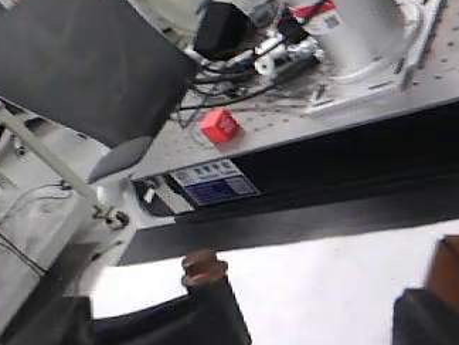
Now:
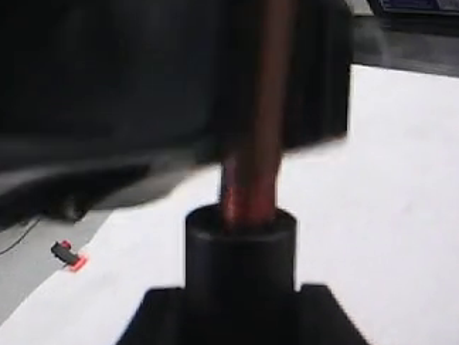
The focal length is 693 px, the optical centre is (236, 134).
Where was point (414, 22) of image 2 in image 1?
[222, 210]
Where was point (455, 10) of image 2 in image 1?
[249, 193]
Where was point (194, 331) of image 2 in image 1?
moved
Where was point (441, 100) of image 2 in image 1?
[248, 269]
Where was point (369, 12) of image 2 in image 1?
[190, 208]
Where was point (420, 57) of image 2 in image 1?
[229, 239]
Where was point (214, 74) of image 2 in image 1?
moved
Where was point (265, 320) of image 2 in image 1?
moved
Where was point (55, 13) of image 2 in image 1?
moved
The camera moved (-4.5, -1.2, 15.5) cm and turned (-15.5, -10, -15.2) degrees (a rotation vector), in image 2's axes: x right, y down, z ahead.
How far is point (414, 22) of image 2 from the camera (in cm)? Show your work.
In image 1: (222, 210)
Lens distortion: small
With the camera's turn undone = (222, 210) rotated by (15.5, 10, 15.2) degrees = (349, 33)
Shift in x = 349 - 414 = -65 px
Pixels from centre = 349 - 236 = 113 px
Depth = (focal length · move right - pixels from centre · move ahead) / shift = (693 · (-4.5) - 113 · 15.5) / (-65) = (-3118.5 - 1751.5) / (-65) = -4870 / (-65) = 74.9 cm
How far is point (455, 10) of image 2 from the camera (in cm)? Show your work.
In image 1: (249, 193)
Lens distortion: small
With the camera's turn undone = (249, 193) rotated by (15.5, 10, 15.2) degrees = (381, 23)
Shift in x = 381 - 455 = -74 px
Pixels from centre = 381 - 236 = 145 px
Depth = (focal length · move right - pixels from centre · move ahead) / shift = (693 · (-4.5) - 145 · 15.5) / (-74) = (-3118.5 - 2247.5) / (-74) = -5366 / (-74) = 72.5 cm
